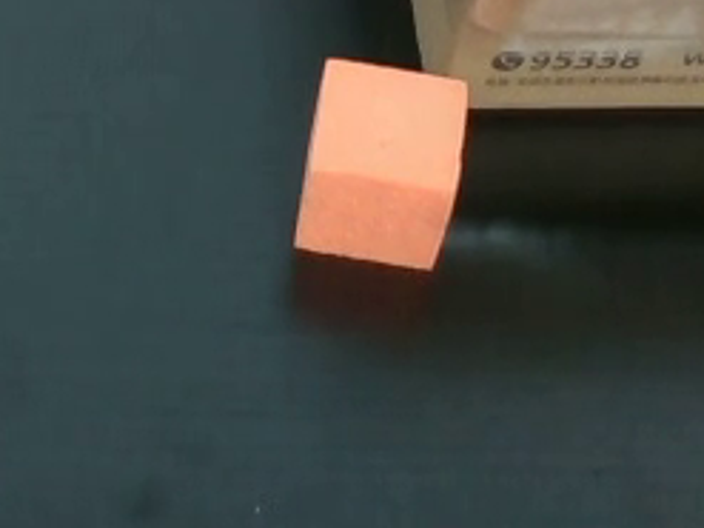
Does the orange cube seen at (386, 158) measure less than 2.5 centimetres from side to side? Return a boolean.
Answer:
false
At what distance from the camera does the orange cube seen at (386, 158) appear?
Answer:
42.3 centimetres
